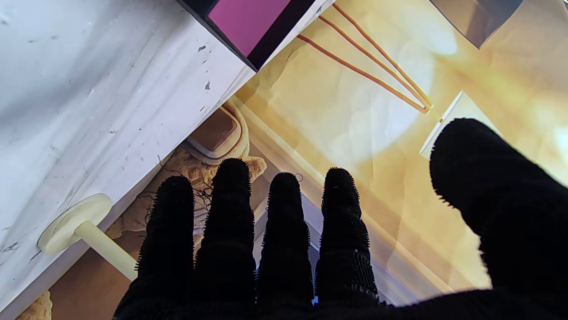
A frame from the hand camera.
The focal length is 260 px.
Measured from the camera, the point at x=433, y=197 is 617 millimetres away.
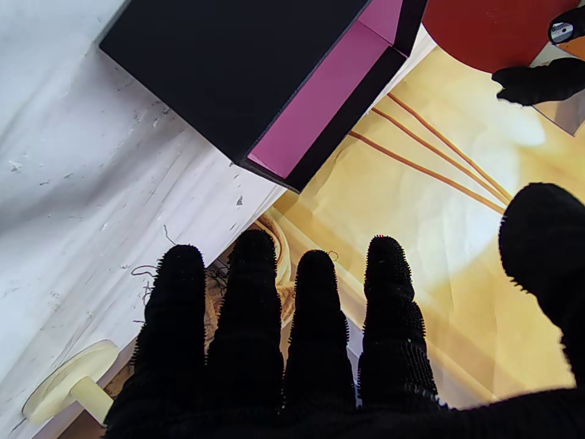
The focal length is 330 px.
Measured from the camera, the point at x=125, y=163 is 193 millimetres away.
